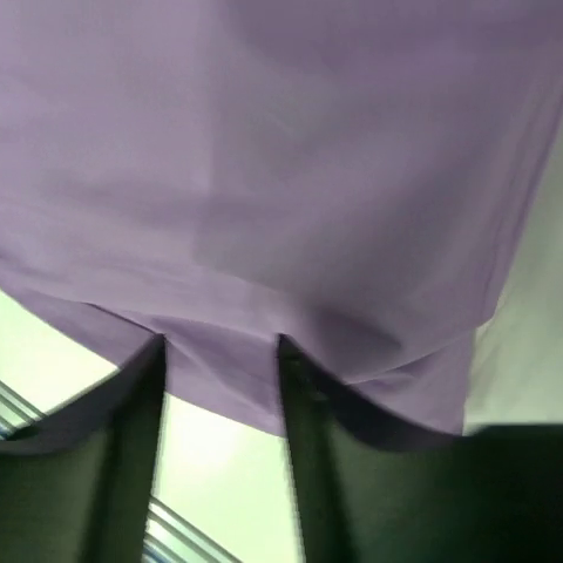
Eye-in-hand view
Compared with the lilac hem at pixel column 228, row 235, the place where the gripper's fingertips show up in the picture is lower.
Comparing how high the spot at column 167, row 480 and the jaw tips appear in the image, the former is lower.
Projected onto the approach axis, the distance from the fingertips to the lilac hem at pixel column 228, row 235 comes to 2.1 inches.
